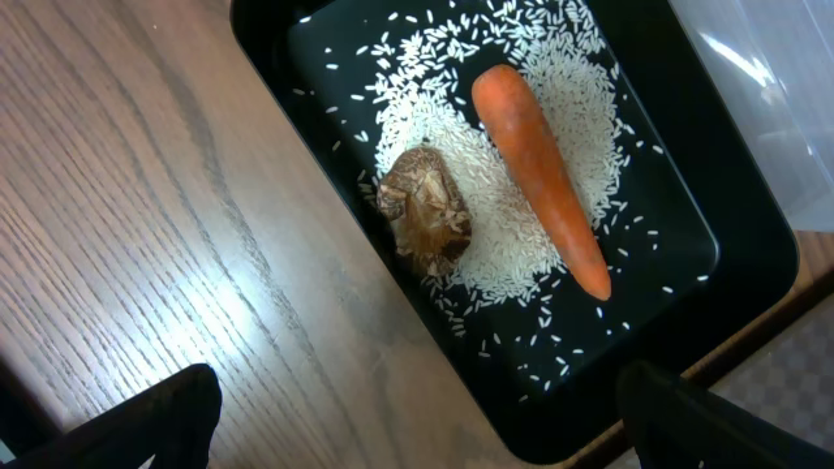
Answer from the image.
<question>if the gripper stays where it is, does the smooth tapered orange carrot have to go left to line up with it? Answer in JSON.</question>
<answer>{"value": true}</answer>
<question>Given that the smooth tapered orange carrot won't move, must the shallow black tray at pixel column 725, row 220 go left or right to reach it? Answer in JSON.</question>
<answer>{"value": "left"}</answer>
<question>In the image, should the smooth tapered orange carrot move up or down to reach the shallow black tray at pixel column 725, row 220? Answer in JSON.</question>
<answer>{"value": "down"}</answer>
